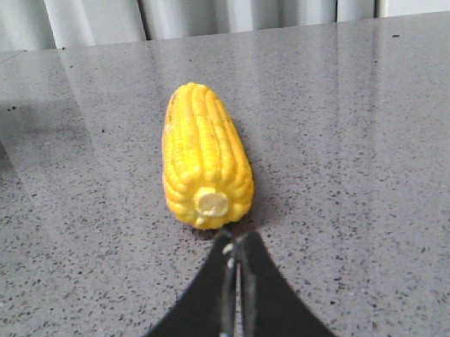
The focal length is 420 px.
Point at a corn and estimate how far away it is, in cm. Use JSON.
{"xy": [208, 176], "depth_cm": 21.4}
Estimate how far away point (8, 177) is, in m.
0.324
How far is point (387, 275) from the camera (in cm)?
19.8
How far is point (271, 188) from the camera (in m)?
0.272
